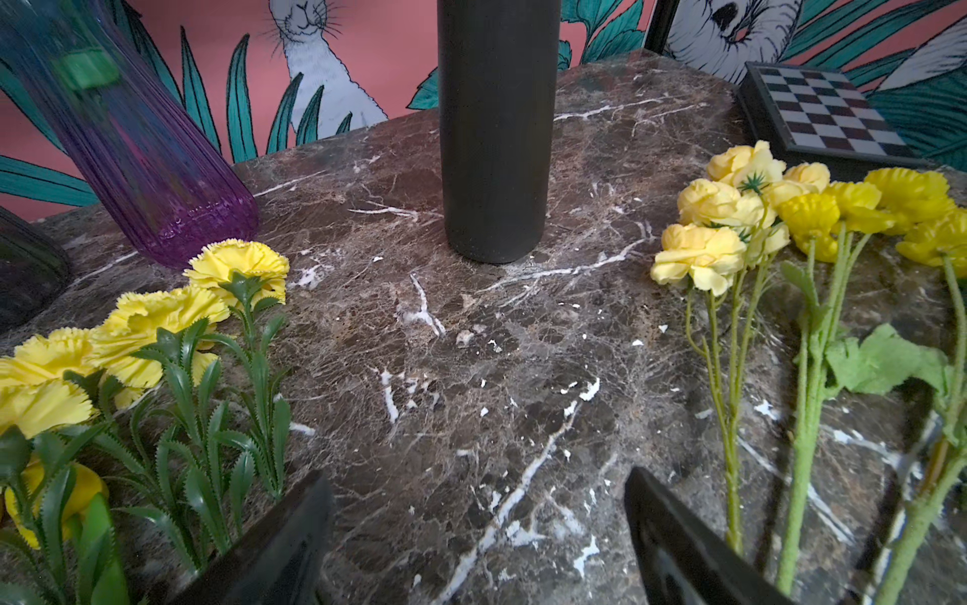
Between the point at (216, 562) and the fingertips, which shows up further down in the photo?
The point at (216, 562)
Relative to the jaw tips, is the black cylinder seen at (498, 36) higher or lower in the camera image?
Higher
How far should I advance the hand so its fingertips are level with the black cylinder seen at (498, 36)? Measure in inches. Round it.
Approx. 7 inches
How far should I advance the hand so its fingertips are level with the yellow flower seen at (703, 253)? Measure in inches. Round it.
Approx. 7 inches
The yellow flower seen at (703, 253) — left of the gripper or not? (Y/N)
N
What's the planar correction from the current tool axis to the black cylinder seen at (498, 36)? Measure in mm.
Right by 14 millimeters; up by 124 millimeters
